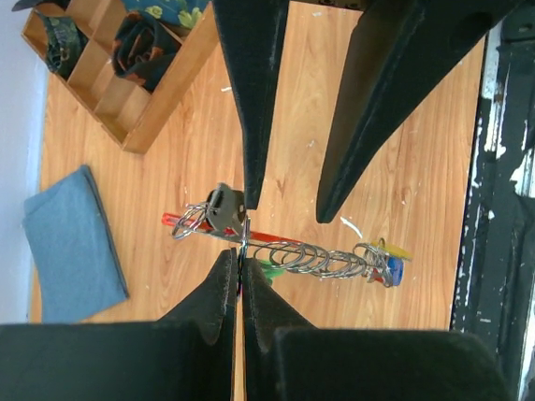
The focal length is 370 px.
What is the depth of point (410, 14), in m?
0.08
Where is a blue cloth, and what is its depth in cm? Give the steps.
Position in the image: (65, 226)
Endpoints: (50, 188), (88, 316)
Size in pixels = sqrt((88 - 50)^2 + (316 - 188)^2) = 134 px
True size ≈ 23.5 cm
Depth = focal length * true size / size in pixels = 370 * 23.5 / 134 = 64.9 cm
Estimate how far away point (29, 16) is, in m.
0.64
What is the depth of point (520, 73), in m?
0.35
